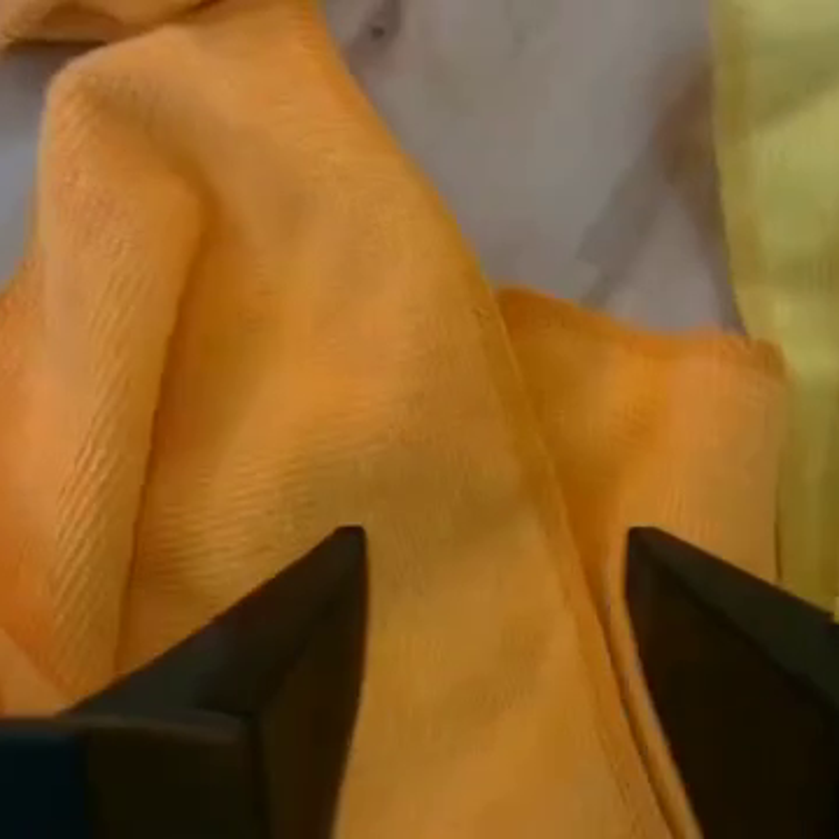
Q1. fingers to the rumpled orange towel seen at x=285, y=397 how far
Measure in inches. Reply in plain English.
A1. I estimate 2 inches.

